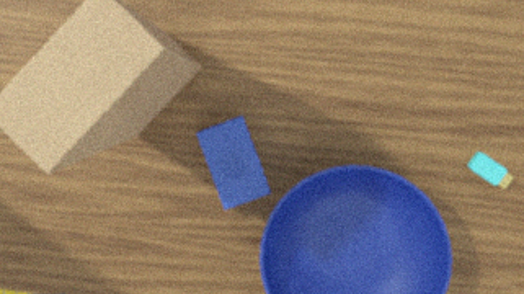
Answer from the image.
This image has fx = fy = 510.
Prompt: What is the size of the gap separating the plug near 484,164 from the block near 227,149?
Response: 19.5 centimetres

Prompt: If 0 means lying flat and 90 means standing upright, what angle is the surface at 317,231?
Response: 1 degree

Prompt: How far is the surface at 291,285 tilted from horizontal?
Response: 43 degrees

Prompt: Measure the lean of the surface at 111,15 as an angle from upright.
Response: 89 degrees

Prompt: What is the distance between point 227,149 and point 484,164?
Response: 24.9 centimetres

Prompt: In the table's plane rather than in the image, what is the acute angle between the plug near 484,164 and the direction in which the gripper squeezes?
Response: 34 degrees

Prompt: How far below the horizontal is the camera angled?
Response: 83 degrees

